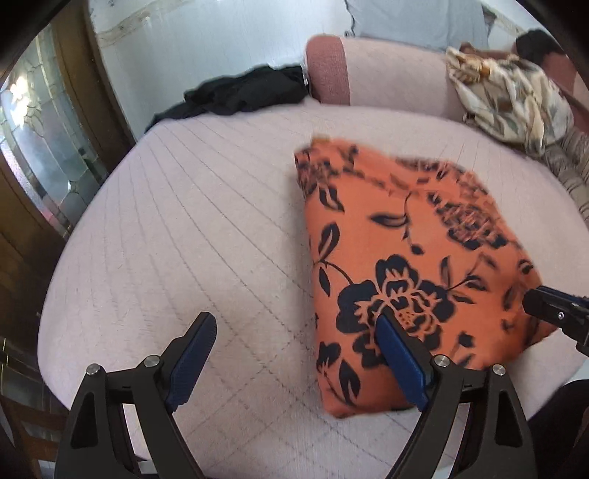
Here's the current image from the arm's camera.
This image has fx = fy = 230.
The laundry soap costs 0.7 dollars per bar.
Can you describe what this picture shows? An orange cloth with a dark floral print lies on a pale pink quilted surface in front of two black gripper jaws with blue pads, with a pink bolster and other crumpled fabrics behind it.
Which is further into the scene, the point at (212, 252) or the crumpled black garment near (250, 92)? The crumpled black garment near (250, 92)
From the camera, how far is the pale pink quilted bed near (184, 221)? 26.5 cm
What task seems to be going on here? A gripper seems to be handling or folding a piece of fabric on a bed.
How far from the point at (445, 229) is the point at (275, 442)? 21.7 cm
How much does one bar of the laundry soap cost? One bar costs 0.7 dollars.
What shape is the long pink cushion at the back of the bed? It is a long cylinder with a rounded end.
